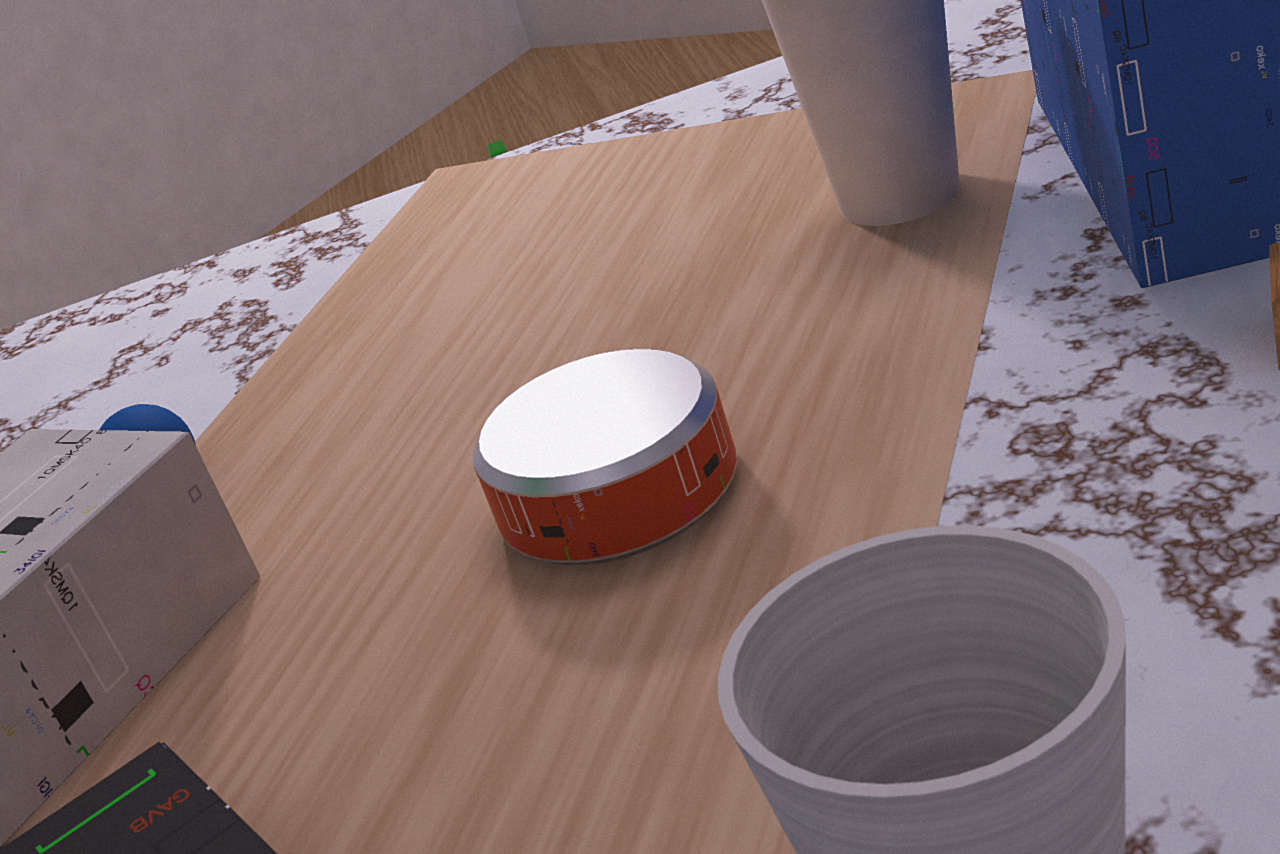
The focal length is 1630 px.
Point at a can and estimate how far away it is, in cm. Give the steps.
Location: (605, 457)
Edges: (486, 497), (725, 418)
Size in the image = √((725 - 486)² + (497 - 418)²) = 252 px
True size ≈ 8.2 cm
Distance = focal length · true size / size in the image = 1630 · 8.2 / 252 = 53.0 cm
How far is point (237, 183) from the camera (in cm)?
345.2
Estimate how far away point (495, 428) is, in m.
0.549
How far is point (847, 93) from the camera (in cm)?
64.5
